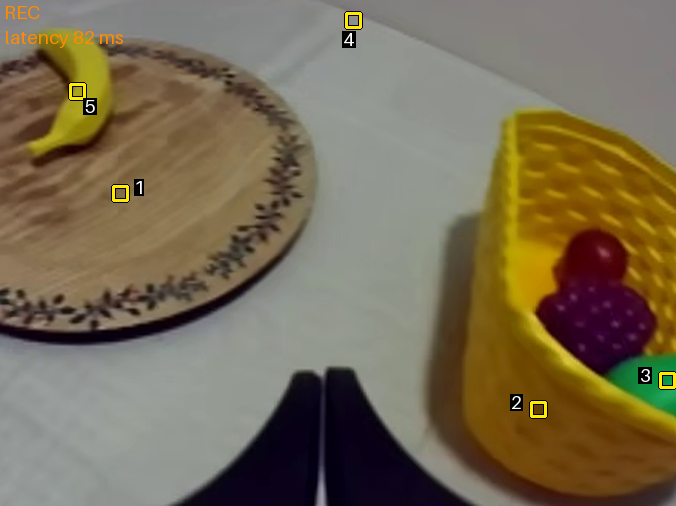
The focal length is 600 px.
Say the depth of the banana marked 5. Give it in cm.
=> roughly 38.1 centimeters
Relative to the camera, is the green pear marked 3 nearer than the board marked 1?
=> yes
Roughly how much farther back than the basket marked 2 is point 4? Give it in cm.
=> roughly 37.8 centimeters
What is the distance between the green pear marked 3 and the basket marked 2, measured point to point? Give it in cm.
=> roughly 8.2 centimeters
